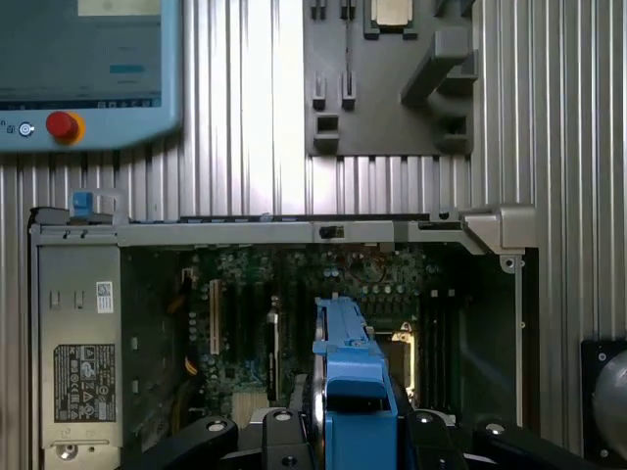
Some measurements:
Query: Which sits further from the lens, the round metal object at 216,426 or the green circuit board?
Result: It would be the green circuit board.
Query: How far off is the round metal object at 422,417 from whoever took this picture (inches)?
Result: About 4 inches.
